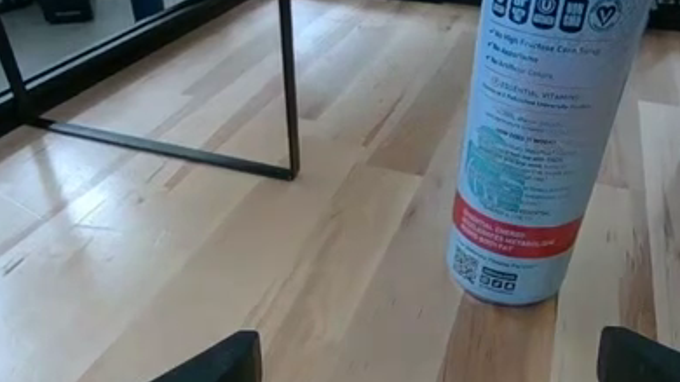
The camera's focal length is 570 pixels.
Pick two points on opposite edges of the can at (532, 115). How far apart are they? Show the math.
Physical span ≈ 5.3 cm
Edges: (470, 106), (611, 127)
Span in pixels = √((611 − 470)² + (127 − 106)²) = 143 px
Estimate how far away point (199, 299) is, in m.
0.262
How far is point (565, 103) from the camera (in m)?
0.197
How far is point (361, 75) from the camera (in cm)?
46.7
